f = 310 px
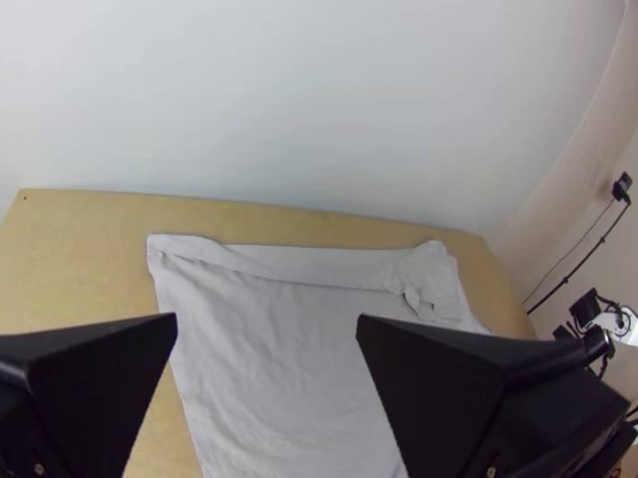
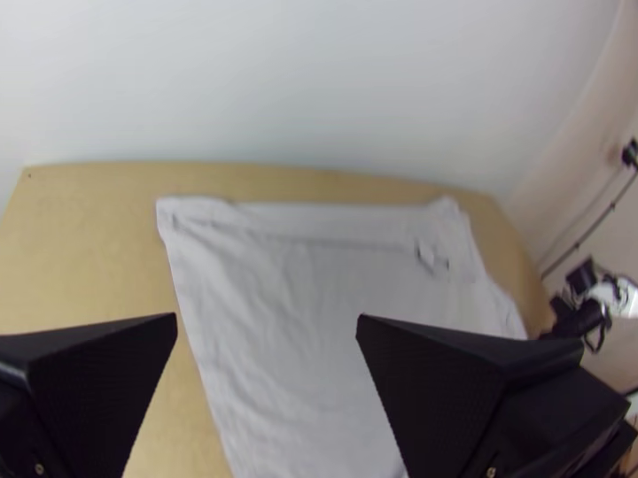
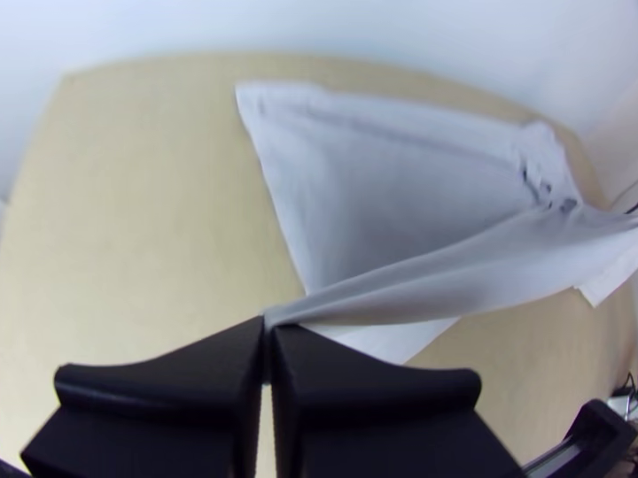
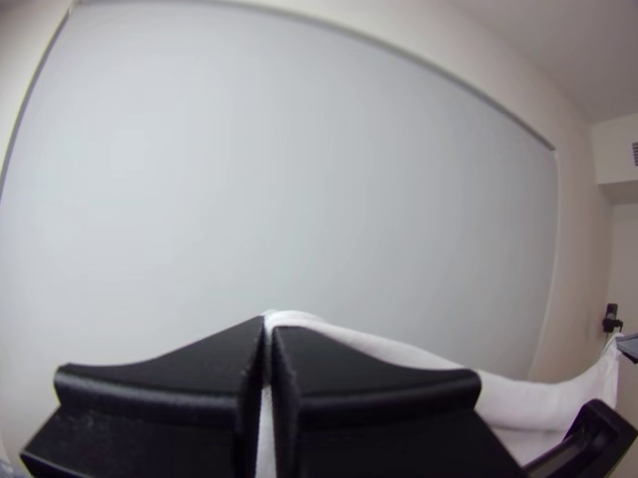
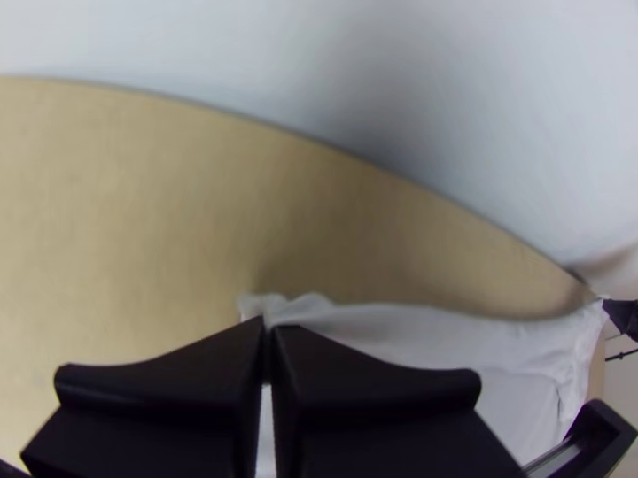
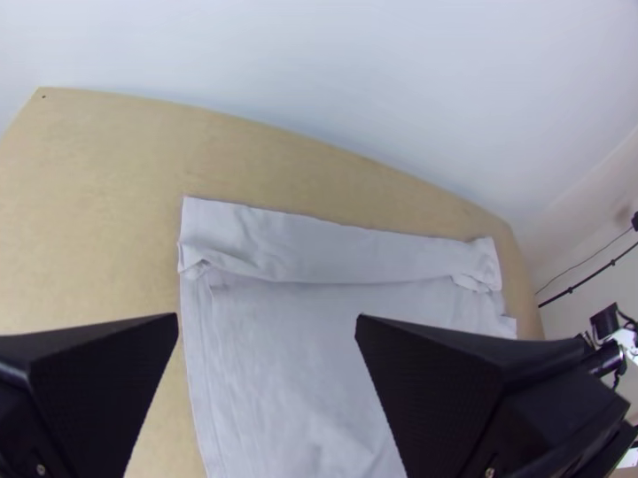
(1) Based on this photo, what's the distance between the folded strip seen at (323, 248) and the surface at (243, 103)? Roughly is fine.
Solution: 26 cm
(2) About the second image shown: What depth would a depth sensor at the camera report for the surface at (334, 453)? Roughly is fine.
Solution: 29 cm
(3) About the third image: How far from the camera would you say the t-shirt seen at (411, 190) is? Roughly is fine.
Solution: 33 cm
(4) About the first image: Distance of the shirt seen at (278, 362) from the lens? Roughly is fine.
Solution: 37 cm
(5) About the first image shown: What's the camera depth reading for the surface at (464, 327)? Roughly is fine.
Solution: 56 cm
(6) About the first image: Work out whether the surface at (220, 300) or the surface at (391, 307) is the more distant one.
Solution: the surface at (391, 307)
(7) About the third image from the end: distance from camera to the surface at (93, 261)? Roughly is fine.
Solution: 52 cm
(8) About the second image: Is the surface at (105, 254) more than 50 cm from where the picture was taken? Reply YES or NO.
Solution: NO
